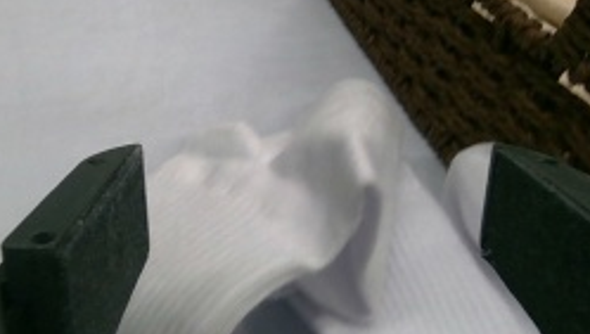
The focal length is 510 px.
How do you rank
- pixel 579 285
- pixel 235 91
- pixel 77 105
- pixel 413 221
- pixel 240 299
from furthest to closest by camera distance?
pixel 235 91
pixel 77 105
pixel 413 221
pixel 240 299
pixel 579 285

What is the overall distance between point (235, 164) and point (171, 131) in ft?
0.137

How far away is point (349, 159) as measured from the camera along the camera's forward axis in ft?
0.569

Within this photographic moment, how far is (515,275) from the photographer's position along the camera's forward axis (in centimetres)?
9.3

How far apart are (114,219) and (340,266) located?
9.9 cm

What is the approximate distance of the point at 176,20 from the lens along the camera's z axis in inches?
10.54

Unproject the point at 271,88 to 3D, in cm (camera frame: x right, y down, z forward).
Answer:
(-1.2, -3.7, 24.3)

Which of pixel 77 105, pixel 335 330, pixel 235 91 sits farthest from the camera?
pixel 235 91

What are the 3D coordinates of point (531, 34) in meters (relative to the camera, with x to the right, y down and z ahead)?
(0.078, -0.044, 0.172)

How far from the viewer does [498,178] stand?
0.323 feet

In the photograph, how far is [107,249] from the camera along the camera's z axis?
8.0cm

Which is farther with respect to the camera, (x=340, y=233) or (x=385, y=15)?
(x=385, y=15)

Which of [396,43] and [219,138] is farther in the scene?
[396,43]

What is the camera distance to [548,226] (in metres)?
0.085

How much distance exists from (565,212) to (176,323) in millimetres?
96

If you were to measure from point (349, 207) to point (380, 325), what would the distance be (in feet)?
0.126

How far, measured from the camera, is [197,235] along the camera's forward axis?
16.5 cm

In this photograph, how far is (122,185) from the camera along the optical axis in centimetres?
8.6

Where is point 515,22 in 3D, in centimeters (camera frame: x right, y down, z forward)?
(7.4, -4.9, 17.6)

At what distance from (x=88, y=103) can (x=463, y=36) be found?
0.159 metres

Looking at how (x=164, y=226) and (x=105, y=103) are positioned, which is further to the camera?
(x=105, y=103)

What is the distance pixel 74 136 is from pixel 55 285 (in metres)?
0.158

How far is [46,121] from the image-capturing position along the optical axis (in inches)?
8.26
